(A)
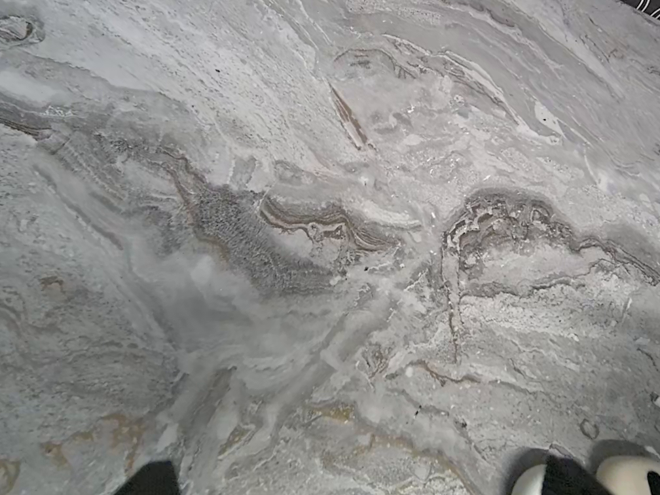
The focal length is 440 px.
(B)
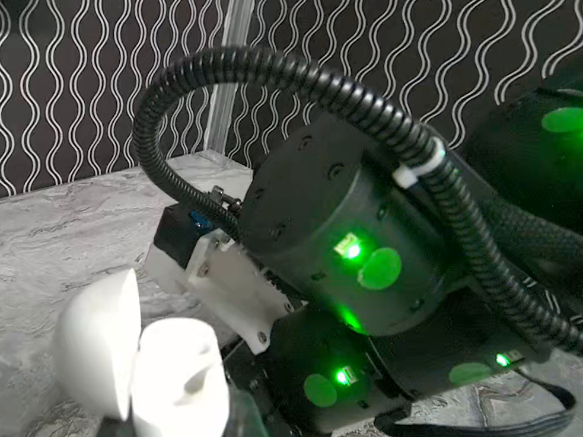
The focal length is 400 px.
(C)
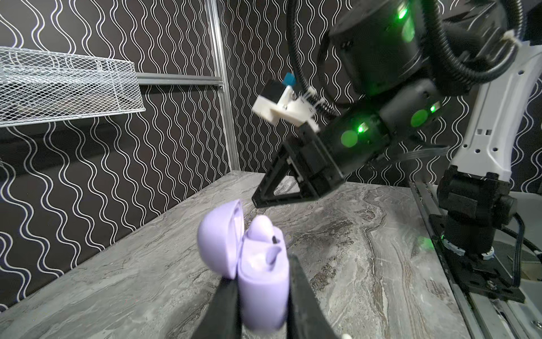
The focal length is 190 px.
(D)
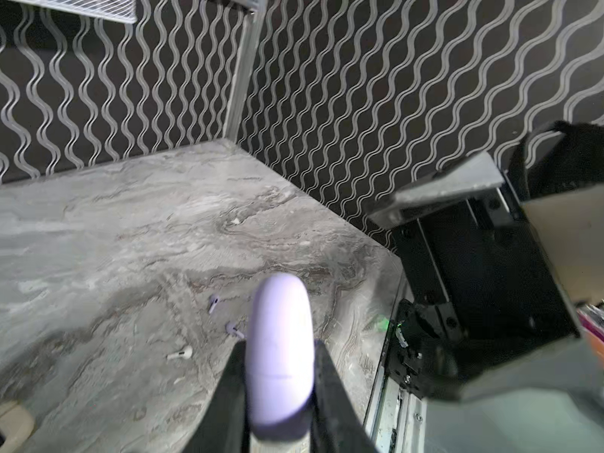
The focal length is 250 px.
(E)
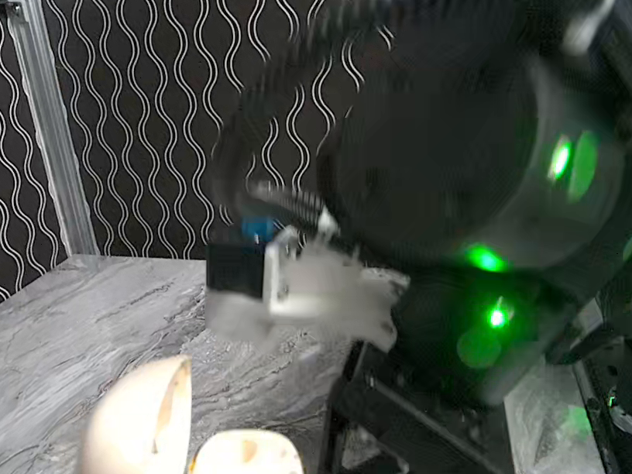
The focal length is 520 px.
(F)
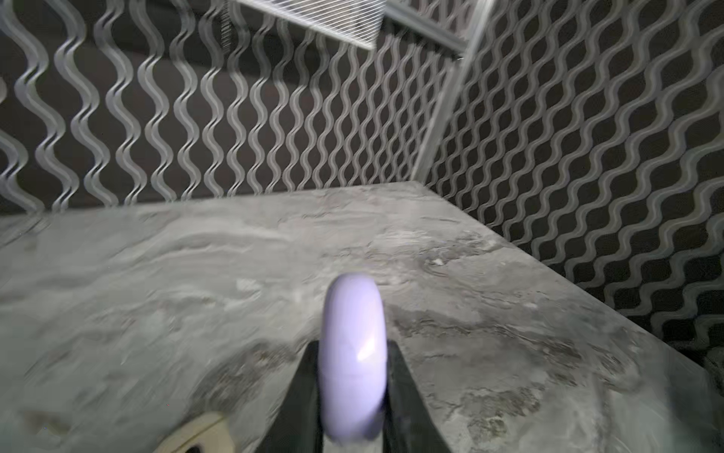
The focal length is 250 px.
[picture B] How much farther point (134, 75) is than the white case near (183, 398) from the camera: 0.59 m.
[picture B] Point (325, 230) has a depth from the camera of 0.13 m.
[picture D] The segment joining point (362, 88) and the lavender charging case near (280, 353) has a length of 0.73 m.
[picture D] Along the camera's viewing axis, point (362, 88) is 0.67 m out.
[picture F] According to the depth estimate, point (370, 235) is 0.53 m from the camera.
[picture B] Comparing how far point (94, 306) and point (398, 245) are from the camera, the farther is point (398, 245).
